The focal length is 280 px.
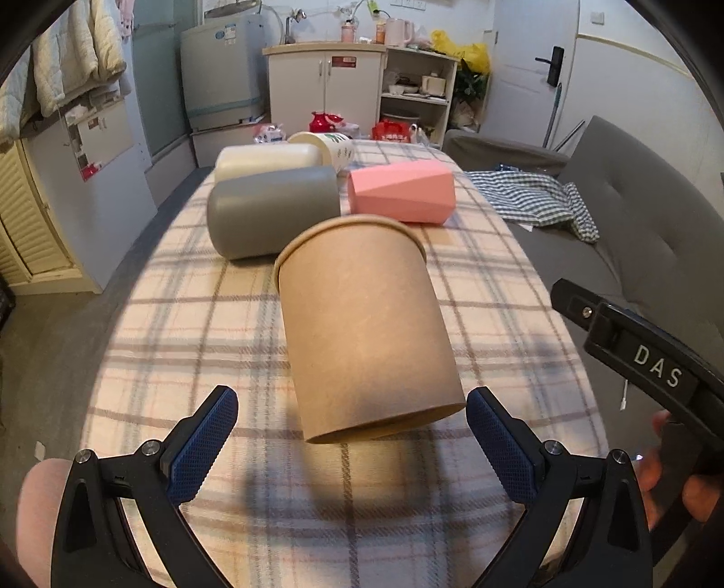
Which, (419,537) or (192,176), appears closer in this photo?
(419,537)

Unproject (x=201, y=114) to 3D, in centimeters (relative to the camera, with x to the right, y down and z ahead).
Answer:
(-98.0, -127.4, 128.1)

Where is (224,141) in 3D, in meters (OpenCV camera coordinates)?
(-0.847, -1.117, 1.465)

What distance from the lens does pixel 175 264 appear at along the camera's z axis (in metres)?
0.22

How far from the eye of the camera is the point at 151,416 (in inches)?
5.36

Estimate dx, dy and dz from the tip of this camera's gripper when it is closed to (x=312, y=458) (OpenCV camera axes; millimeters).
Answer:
(-21, 46, 4)

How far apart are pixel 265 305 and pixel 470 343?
0.15 m

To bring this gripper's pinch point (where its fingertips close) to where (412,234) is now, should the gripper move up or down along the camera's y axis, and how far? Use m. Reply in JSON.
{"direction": "up", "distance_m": 0.073}

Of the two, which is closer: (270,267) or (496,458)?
(496,458)

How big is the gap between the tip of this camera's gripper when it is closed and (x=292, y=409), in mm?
46

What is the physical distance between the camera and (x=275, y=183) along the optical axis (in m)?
0.18

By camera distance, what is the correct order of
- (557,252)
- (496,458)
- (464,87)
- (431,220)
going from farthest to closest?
1. (464,87)
2. (557,252)
3. (431,220)
4. (496,458)

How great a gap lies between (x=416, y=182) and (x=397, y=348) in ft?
0.62

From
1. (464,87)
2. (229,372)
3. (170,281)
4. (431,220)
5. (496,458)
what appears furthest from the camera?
(464,87)

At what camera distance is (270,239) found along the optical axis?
201 millimetres

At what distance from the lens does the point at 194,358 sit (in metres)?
0.17

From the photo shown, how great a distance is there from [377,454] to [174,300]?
0.624 feet

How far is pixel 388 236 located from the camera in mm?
124

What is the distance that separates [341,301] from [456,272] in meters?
0.16

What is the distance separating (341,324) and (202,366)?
115mm

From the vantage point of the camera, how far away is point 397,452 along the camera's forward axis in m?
0.14

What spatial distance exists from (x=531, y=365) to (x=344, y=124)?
5.563 ft

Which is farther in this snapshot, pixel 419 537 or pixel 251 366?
pixel 251 366

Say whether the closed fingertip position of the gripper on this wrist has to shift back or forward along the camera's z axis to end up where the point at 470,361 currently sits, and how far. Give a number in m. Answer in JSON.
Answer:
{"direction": "forward", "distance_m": 0.046}

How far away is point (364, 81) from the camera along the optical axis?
1.29 m

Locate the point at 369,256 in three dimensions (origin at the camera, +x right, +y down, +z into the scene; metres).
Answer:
(0.007, -0.022, 0.115)

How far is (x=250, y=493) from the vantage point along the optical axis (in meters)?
0.12
